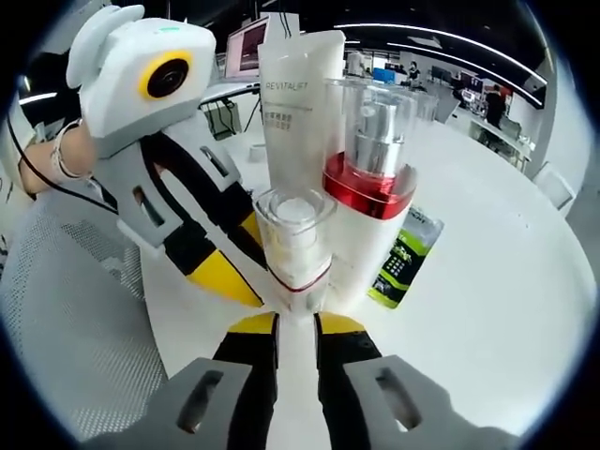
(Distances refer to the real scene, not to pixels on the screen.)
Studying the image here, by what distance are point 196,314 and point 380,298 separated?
174 mm

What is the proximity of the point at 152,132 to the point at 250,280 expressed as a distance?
154mm

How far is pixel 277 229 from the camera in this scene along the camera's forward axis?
0.073 metres

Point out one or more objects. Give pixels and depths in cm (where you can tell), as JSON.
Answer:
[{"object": "white round table", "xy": [487, 281]}, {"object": "white REVITALIFT tube", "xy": [300, 98], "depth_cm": 7.8}, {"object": "taller pump bottle", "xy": [369, 159], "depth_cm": 6.7}, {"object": "green packet", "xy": [402, 257], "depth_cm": 19.1}, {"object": "small clear-capped bottle", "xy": [296, 239]}]

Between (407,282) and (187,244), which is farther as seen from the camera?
(407,282)

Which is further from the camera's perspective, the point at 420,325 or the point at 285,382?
the point at 420,325

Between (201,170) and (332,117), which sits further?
(201,170)

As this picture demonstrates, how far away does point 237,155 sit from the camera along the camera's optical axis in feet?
1.277

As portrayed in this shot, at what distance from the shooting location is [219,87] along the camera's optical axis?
0.537 meters

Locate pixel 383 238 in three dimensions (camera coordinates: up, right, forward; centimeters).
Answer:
(-0.6, 3.8, 8.2)

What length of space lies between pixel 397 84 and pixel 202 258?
2871 mm

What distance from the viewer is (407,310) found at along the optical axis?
5.96 inches

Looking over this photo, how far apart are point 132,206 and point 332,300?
141 millimetres

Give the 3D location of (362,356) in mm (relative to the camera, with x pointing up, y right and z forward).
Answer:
(-50, 25, 61)

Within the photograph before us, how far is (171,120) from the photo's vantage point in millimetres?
89

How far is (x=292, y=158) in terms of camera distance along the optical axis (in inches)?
3.91

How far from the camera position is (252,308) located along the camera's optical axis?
0.165 meters

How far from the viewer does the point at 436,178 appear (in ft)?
1.010
